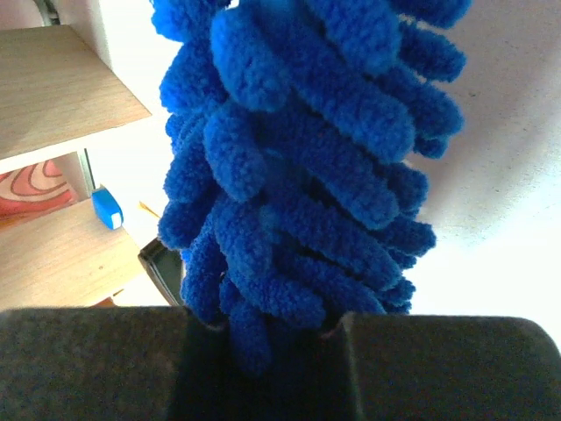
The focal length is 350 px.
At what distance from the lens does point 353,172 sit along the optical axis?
2.99 inches

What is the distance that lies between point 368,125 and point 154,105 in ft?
0.795

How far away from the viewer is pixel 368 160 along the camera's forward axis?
7.8 cm

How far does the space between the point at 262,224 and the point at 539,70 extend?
0.093 m

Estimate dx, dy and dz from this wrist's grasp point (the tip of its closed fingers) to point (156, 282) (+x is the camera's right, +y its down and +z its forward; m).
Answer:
(-0.095, 0.036, 0.122)

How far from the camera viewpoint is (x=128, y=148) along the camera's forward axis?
35.0cm

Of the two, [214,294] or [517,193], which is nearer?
[214,294]

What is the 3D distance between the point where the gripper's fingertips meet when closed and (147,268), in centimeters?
15.8

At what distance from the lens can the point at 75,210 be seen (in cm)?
48.9

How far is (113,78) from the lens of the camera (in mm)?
295

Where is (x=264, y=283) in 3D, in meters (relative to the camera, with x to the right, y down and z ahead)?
(-0.003, 0.016, 0.079)

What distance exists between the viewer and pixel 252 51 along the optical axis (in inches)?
2.66

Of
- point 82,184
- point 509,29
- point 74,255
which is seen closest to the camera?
point 509,29

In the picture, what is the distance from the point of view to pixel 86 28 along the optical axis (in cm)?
29.9

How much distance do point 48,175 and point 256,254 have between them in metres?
0.720

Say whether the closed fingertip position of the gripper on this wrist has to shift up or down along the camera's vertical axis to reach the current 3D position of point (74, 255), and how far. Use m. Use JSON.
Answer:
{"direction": "down", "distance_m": 0.037}

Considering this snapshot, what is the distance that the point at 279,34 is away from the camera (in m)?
0.070

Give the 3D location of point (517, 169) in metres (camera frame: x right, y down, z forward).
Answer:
(0.079, -0.015, 0.115)

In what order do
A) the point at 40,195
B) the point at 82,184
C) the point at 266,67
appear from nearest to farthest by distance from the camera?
the point at 266,67, the point at 82,184, the point at 40,195

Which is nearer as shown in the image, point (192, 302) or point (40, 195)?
point (192, 302)

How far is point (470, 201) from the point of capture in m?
0.131

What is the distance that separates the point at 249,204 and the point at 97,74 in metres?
0.283

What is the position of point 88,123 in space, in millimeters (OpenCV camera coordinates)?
(-142, -68, 256)

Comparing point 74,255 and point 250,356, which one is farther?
point 74,255

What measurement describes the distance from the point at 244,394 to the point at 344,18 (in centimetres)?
8.6

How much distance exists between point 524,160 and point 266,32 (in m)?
0.095

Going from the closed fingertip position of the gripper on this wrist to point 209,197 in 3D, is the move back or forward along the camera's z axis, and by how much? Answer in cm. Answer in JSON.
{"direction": "back", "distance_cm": 6.6}
